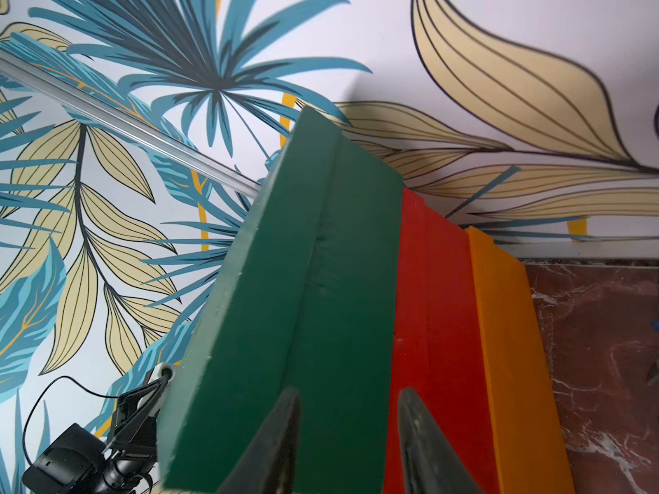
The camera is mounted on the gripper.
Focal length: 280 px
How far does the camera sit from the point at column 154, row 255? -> 0.629 m
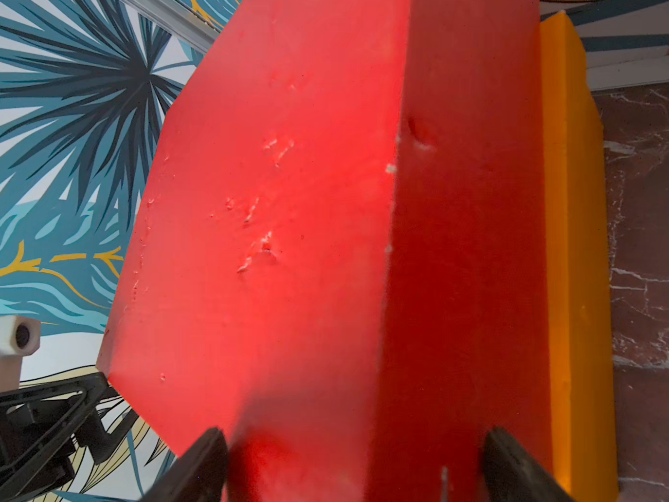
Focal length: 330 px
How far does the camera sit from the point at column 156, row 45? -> 0.498 m
